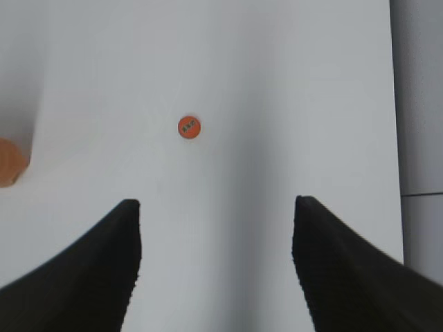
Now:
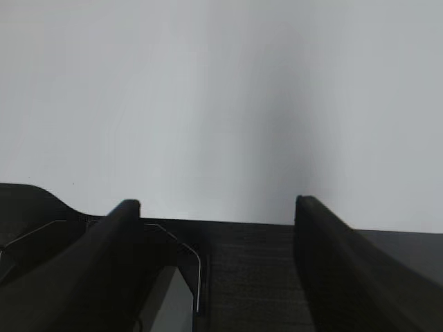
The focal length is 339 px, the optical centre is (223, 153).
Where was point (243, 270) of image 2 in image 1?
out of view
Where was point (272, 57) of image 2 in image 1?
[221, 210]
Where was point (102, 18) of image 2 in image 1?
[97, 184]
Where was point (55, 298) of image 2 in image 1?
on the gripper
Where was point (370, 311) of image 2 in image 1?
on the gripper
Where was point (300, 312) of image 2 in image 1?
out of view
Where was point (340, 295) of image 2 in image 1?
on the gripper
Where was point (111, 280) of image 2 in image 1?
on the gripper
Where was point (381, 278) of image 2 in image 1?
on the gripper
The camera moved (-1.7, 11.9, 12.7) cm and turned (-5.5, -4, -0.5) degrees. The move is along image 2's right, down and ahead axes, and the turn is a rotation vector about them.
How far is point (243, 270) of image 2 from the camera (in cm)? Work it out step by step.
In image 1: out of view, so can't triangulate
Depth by eye ≈ 96.9 cm
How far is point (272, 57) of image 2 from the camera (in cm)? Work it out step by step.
In image 1: (221, 210)
Lens distortion: small
Without the rotation = (221, 210) rotated by (5.5, 4, 0.5) degrees = (244, 177)
Parallax in y = 177 - 57 = 120 px
Pixels from centre = 177 - 153 = 24 px
Depth = (focal length * move down - pixels from centre * move ahead) / parallax = (339 * 11.9 - 24 * 12.7) / 120 = (4034.1 - 304.8) / 120 = 3729.3 / 120 = 31.1 cm
